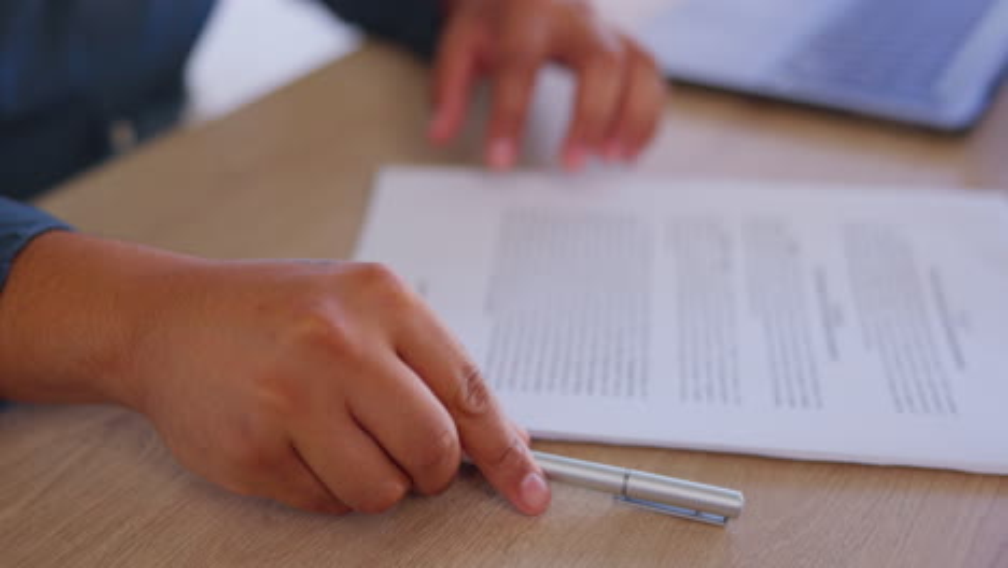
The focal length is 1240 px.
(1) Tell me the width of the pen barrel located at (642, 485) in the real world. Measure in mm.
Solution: The true width of the pen barrel located at (642, 485) is 10 millimeters.
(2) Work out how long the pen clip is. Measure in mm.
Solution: Lengthwise, the pen clip comes in at around 42 millimeters.
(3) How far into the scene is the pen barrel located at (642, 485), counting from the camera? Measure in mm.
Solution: The pen barrel located at (642, 485) sits 453 millimeters from the camera.
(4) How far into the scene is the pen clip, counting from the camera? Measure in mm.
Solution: From the lens, the pen clip is about 453 millimeters away.
